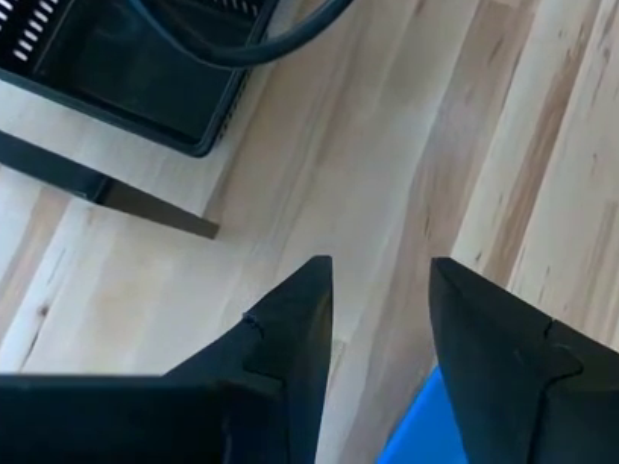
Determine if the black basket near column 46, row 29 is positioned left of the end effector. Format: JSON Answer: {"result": true}
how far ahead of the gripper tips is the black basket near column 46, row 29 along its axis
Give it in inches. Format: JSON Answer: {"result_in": 9.7}
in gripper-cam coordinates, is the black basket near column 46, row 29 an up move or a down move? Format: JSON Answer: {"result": "up"}
